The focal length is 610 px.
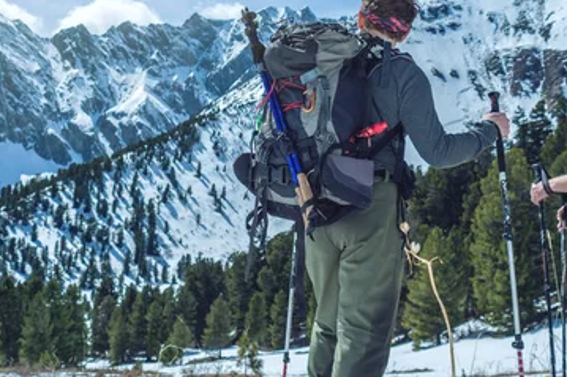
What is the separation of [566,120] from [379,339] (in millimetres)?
64282

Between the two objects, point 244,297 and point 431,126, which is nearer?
point 431,126

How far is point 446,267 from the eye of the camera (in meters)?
36.5

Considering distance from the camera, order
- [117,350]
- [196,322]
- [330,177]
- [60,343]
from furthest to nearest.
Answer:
1. [196,322]
2. [117,350]
3. [60,343]
4. [330,177]

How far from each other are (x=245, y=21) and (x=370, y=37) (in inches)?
45.1

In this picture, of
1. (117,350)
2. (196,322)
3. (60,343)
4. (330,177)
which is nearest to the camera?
(330,177)

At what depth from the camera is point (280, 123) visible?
334cm

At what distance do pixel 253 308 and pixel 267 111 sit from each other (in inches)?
2312

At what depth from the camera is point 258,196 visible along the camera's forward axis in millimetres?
3437

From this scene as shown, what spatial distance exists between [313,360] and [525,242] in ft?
119

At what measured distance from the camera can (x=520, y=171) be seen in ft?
101

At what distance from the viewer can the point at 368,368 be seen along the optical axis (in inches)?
122

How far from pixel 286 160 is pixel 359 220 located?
1.63ft

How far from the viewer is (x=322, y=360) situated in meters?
3.54

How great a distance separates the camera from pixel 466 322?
1592 inches

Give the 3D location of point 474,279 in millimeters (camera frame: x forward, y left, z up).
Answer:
(35309, -10938, -5237)

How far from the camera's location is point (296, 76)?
332 cm

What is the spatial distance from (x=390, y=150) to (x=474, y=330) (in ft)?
129

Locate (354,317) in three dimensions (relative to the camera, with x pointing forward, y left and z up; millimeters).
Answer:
(3136, -361, -658)

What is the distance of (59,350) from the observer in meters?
53.8

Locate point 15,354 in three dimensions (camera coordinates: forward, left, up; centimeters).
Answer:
(5330, 2329, -1437)

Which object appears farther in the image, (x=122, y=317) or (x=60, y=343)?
(x=122, y=317)
